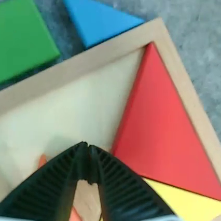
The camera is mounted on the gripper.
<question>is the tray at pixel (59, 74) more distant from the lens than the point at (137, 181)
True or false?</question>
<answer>True</answer>
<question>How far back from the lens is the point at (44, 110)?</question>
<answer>12.5cm</answer>
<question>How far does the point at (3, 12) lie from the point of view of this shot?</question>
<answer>11.2cm</answer>
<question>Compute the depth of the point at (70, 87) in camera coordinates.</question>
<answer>12.7cm</answer>
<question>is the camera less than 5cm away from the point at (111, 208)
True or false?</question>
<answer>False</answer>
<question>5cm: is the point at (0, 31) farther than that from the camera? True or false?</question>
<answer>True</answer>
